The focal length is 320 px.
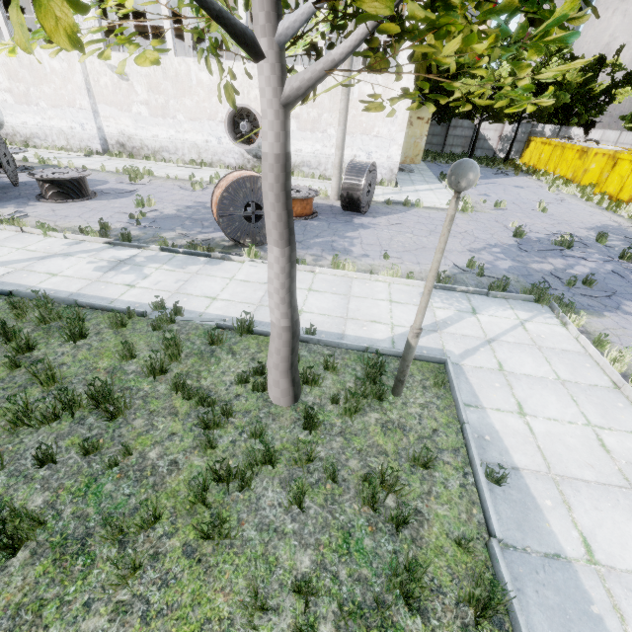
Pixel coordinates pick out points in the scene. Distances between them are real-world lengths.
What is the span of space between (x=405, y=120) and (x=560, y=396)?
1665cm

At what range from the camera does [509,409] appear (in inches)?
200

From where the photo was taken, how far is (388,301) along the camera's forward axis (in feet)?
25.1

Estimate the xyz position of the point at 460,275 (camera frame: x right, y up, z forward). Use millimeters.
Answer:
(4224, 1197, 9227)

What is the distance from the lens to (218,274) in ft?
26.9

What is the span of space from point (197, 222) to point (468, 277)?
921cm

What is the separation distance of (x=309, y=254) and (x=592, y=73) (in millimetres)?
39858

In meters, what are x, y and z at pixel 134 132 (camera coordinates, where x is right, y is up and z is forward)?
(-11.23, 11.35, 19.58)

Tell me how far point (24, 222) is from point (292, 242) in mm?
10780

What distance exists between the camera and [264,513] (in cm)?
354

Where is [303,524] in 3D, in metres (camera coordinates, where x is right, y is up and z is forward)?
(-0.14, -2.30, 3.48)

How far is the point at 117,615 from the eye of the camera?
2773 mm

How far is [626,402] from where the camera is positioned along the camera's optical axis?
5.39 metres

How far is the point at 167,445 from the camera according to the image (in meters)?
4.13

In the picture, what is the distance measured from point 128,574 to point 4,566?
122cm

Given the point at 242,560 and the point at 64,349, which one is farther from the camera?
the point at 64,349

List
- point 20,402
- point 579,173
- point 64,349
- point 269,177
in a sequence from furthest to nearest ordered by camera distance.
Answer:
point 579,173 → point 64,349 → point 20,402 → point 269,177

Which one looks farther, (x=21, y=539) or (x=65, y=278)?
(x=65, y=278)

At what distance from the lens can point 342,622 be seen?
2840mm

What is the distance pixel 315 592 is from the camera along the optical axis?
9.86 ft

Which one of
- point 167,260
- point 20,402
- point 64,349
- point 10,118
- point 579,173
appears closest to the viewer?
point 20,402

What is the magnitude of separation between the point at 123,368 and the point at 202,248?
4.80 m

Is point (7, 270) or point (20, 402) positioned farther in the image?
point (7, 270)
